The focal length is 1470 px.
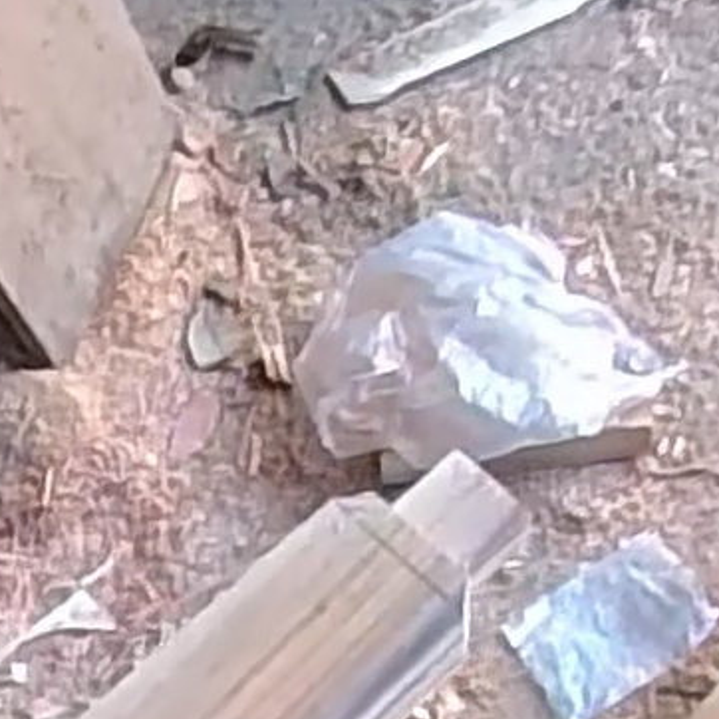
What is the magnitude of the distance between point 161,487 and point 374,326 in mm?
184

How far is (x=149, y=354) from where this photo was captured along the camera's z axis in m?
1.064

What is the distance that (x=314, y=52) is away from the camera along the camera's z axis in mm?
1266

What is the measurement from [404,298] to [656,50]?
370mm

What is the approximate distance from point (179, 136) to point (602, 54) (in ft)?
1.174

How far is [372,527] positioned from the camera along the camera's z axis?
40.1 centimetres

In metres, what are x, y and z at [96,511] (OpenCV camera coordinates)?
(-0.180, 0.104, 0.996)

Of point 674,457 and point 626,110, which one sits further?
point 626,110

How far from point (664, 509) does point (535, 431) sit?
0.390 ft

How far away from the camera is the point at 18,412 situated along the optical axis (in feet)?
3.357

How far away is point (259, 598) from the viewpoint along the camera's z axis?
1.276ft

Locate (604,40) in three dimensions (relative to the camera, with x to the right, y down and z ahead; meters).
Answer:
(0.204, -0.266, 1.237)

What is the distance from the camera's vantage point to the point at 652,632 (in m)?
0.945

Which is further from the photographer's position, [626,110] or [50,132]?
[626,110]

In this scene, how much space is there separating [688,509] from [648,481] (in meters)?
0.031

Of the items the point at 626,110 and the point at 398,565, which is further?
the point at 626,110

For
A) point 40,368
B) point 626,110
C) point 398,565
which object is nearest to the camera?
point 398,565

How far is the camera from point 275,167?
1.188 meters

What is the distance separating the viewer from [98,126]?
108.3 cm

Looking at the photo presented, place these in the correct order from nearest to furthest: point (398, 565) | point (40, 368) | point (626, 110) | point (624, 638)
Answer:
1. point (398, 565)
2. point (624, 638)
3. point (40, 368)
4. point (626, 110)

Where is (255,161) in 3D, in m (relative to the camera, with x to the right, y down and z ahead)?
(-0.085, -0.162, 1.192)

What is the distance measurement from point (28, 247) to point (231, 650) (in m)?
0.669

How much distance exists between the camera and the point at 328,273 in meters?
1.134
